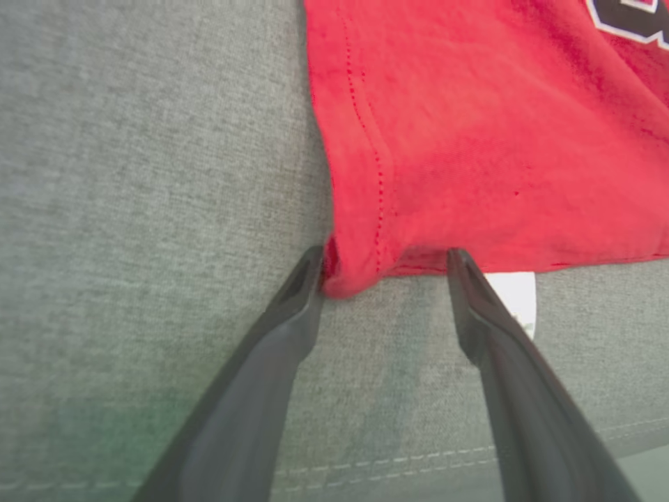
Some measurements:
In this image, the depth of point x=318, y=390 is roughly 9.7 centimetres.
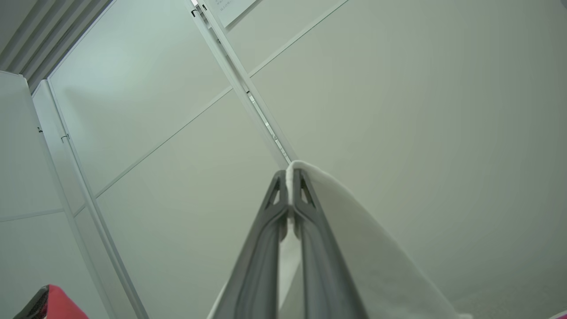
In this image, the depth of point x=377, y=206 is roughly 76.1 centimetres.
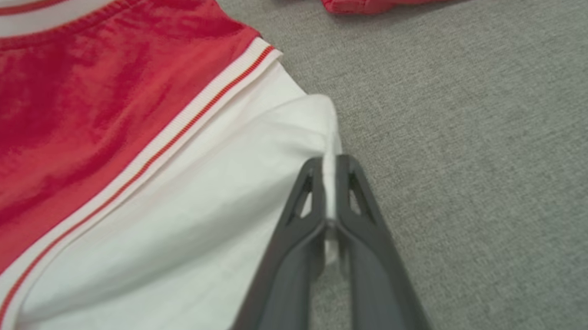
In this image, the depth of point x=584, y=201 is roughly 12.0 centimetres.
